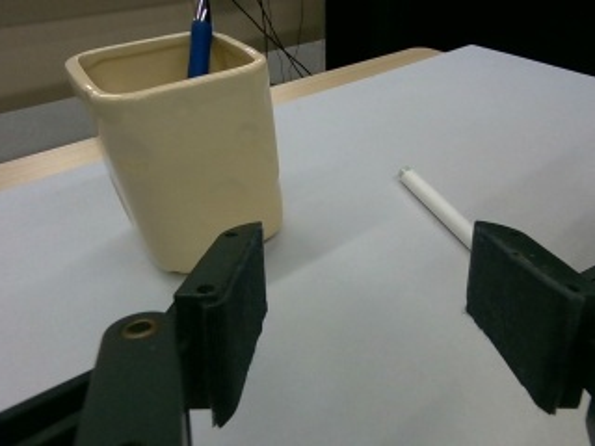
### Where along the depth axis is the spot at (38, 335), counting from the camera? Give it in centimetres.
21.8

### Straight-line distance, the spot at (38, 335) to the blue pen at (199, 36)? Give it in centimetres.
18.1

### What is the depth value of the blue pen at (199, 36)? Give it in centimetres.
23.0

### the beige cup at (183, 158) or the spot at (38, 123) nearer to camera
beige cup at (183, 158)

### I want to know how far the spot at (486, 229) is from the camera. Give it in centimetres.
9.2

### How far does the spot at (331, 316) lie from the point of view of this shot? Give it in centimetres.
21.2

